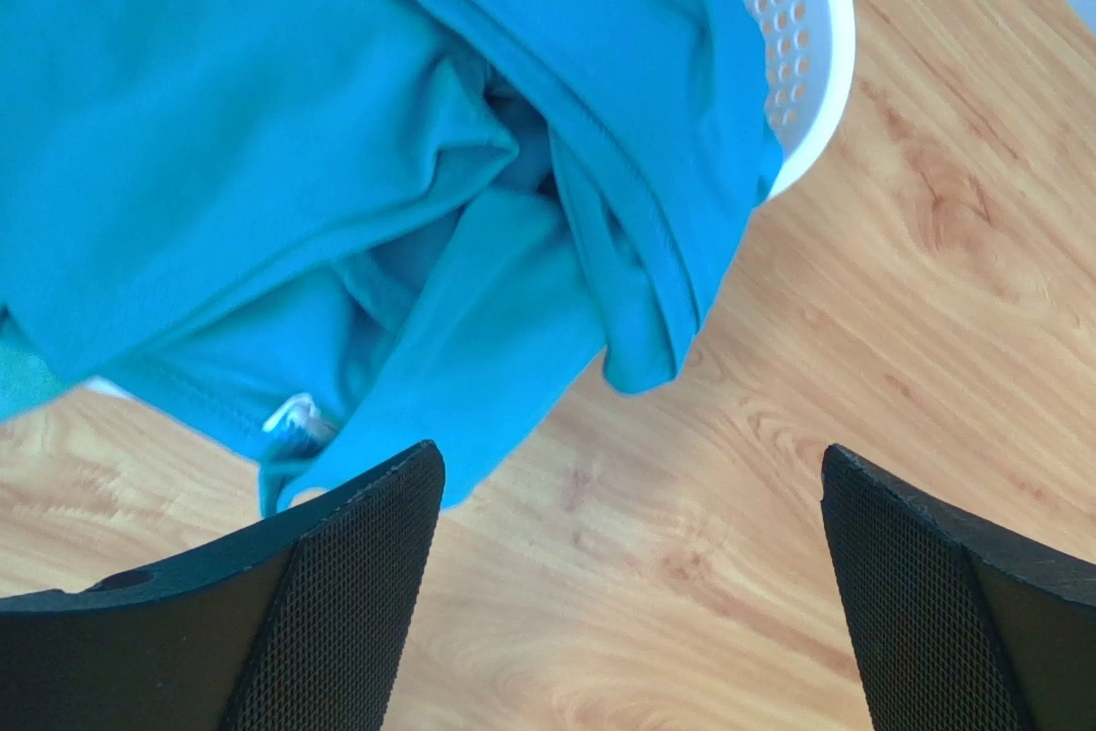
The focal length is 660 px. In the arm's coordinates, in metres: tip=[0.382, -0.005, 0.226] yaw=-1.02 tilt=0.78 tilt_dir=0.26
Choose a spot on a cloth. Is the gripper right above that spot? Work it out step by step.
Cloth: pixel (343, 204)
Where the gripper would land: (560, 389)
Error right in the image ≈ -0.068 m
Error up in the image ≈ 0.061 m
Image right, in the arm's axes = (cos(yaw), sin(yaw)) = (cos(-1.02), sin(-1.02)) = (0.523, -0.852)
Image up, in the arm's axes = (-sin(yaw), cos(yaw)) = (0.852, 0.523)
Move = error right × image right + error up × image up = -0.068 × (0.523, -0.852) + 0.061 × (0.852, 0.523) = (0.016, 0.090) m
Goal = tip + move = (0.382, -0.005) + (0.016, 0.090) = (0.398, 0.085) m
Distance to move = √(0.016² + 0.090²) = 0.091 m
Lined up (within 0.02 m)? 0.091 ≥ 0.02, so no
